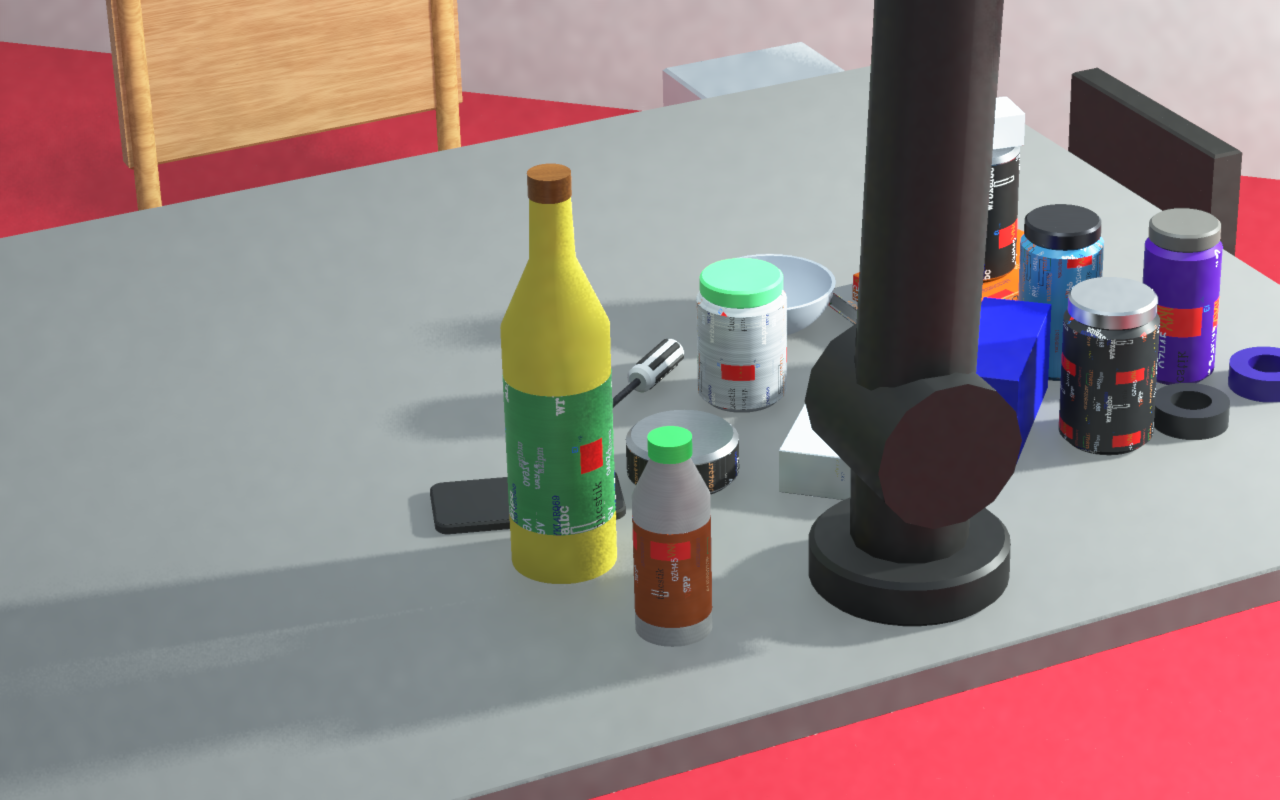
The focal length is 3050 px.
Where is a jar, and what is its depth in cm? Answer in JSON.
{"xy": [741, 335], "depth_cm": 235.8}
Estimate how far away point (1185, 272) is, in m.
2.37
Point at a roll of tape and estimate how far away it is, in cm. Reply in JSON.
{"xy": [1191, 411], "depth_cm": 233.9}
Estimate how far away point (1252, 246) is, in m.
4.59
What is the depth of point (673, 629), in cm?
208.4
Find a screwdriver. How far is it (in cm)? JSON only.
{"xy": [652, 368], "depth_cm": 242.2}
